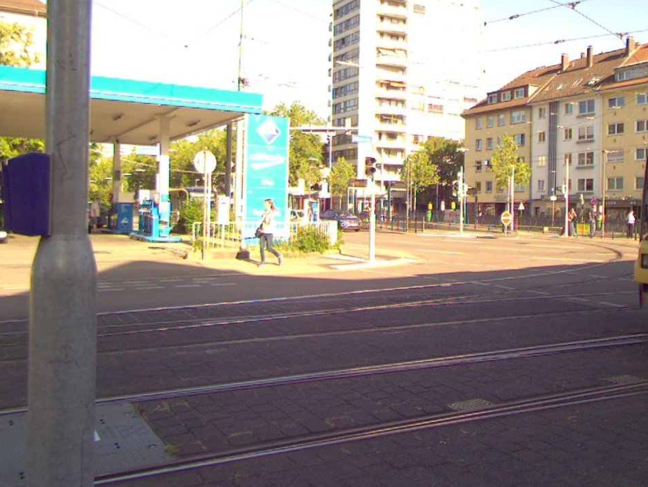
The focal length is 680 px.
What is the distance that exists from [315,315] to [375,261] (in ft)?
31.5

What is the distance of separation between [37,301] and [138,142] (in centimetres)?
3427

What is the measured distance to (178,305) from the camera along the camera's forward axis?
9146 mm

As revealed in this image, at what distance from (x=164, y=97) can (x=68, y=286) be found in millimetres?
12110

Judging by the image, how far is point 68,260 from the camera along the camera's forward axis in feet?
52.6

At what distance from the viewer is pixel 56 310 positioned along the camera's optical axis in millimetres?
8670

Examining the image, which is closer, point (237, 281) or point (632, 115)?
point (632, 115)

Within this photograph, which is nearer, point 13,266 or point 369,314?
point 369,314

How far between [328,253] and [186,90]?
8.11m

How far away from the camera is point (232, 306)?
8.94 metres

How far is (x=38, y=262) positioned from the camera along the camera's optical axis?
15477 mm

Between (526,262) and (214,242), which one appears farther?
(214,242)

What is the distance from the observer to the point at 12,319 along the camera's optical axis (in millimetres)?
7809

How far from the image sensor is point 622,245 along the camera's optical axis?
663 centimetres

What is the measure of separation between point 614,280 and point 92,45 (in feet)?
21.4

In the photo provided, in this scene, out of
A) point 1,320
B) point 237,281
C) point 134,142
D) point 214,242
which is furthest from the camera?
point 134,142

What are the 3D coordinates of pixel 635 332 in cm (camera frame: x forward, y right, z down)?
(732, 342, 94)

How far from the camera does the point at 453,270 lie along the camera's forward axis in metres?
14.5

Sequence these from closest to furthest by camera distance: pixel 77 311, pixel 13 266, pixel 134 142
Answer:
1. pixel 77 311
2. pixel 13 266
3. pixel 134 142

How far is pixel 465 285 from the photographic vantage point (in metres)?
11.5

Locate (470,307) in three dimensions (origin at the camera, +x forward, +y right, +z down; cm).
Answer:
(909, 199, 82)

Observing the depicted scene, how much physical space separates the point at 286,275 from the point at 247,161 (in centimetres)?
672

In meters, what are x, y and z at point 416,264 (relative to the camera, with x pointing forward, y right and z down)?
(16.74, 2.32, 0.49)
